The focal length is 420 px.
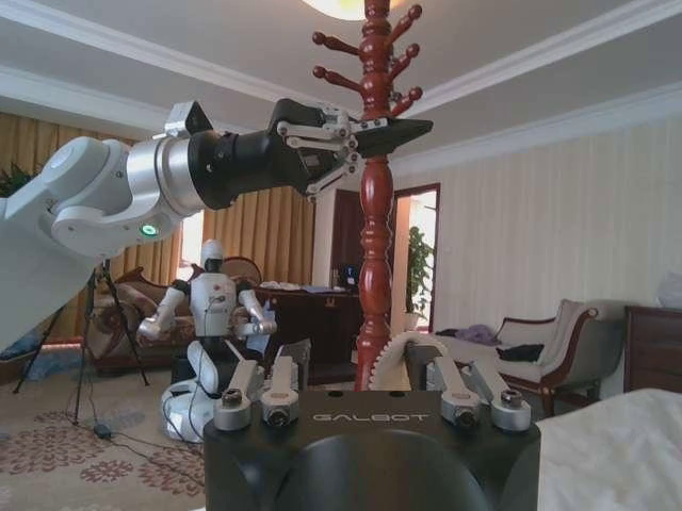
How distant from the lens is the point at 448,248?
4.73m

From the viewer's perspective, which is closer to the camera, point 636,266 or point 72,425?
point 72,425

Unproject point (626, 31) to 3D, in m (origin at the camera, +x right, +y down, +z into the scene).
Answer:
(1.703, -1.337, 2.438)

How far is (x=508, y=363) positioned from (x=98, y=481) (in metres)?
2.74

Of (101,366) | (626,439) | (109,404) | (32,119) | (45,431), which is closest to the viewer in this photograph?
(626,439)

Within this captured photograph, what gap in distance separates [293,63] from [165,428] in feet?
9.21

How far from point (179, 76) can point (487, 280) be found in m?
3.42

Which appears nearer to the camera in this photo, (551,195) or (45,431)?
(45,431)

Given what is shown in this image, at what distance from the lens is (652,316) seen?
2673 mm

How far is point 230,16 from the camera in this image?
2.76m

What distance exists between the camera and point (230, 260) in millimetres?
4867

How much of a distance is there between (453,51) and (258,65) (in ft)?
5.06

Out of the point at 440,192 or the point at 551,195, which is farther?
the point at 440,192

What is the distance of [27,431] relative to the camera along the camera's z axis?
2.26 meters

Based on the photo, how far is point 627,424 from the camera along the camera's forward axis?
3.630ft

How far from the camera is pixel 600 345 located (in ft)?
9.73

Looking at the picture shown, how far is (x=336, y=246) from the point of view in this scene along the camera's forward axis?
17.126ft

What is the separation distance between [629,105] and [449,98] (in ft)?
4.62

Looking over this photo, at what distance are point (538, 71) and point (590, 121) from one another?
3.106ft

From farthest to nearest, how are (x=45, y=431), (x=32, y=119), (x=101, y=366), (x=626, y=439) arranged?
(x=32, y=119) → (x=101, y=366) → (x=45, y=431) → (x=626, y=439)

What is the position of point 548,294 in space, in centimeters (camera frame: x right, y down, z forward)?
(190.7, 32.9, 374.4)

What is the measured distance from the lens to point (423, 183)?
5.13m

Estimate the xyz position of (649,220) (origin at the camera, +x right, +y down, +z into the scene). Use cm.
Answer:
(237.7, -28.2, 314.2)
